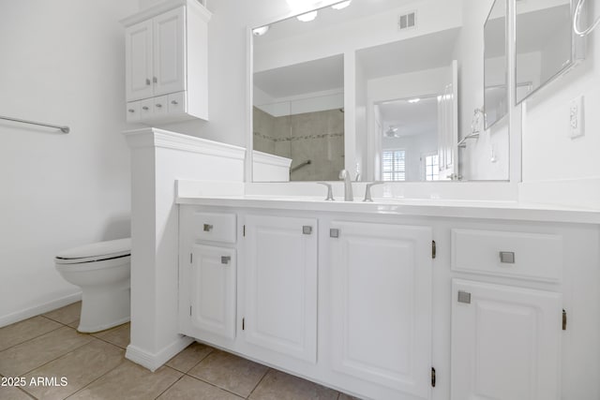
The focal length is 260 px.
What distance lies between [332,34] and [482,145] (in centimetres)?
108

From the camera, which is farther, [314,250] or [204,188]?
[204,188]

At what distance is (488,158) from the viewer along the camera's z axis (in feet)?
4.24

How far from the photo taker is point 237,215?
1232 millimetres

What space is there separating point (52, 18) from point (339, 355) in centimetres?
283

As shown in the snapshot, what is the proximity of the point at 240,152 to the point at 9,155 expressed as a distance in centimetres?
146

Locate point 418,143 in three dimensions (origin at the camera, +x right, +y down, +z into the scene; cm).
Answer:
(63, -30, 138)

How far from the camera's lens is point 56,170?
1.89 metres

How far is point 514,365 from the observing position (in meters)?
0.78

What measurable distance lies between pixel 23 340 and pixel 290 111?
2.07 meters

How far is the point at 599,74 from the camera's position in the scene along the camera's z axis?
74 centimetres

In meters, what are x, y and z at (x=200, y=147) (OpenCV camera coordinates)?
(-0.58, -0.31, 1.51)

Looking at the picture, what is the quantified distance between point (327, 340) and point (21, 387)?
136cm

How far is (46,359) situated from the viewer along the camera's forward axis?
4.36ft

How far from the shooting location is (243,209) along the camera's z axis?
1218mm

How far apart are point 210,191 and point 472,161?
4.76 feet

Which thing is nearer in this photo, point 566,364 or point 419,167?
point 566,364

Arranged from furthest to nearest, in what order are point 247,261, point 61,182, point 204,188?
point 61,182 > point 204,188 > point 247,261

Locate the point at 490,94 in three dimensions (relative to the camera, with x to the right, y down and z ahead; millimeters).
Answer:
(935, -519, 1276)

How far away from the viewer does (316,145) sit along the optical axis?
166 cm

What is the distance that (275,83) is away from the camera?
70.5 inches

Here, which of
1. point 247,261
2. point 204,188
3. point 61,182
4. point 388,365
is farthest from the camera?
point 61,182
